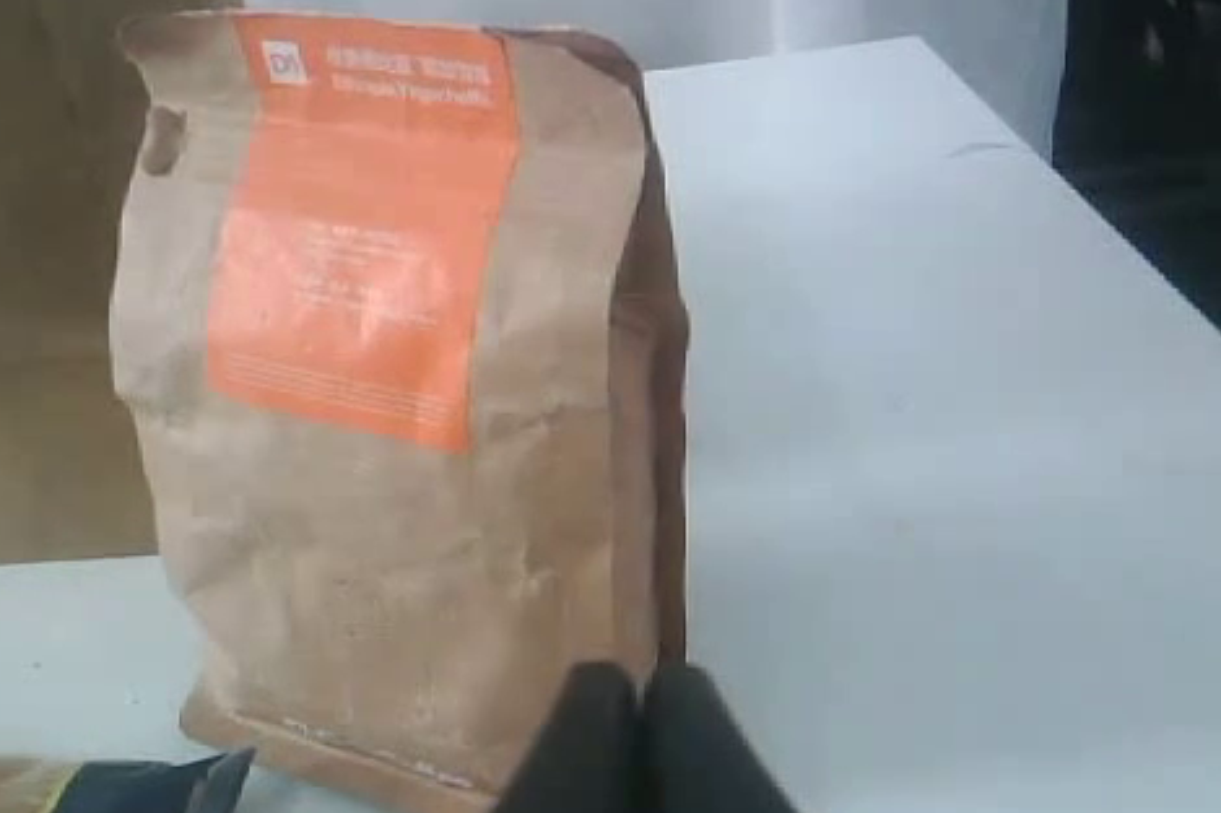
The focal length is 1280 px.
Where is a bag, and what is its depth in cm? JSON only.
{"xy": [401, 320], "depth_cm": 26.5}
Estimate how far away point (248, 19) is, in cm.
27.1
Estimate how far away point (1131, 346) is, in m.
0.46
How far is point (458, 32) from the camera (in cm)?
24.6
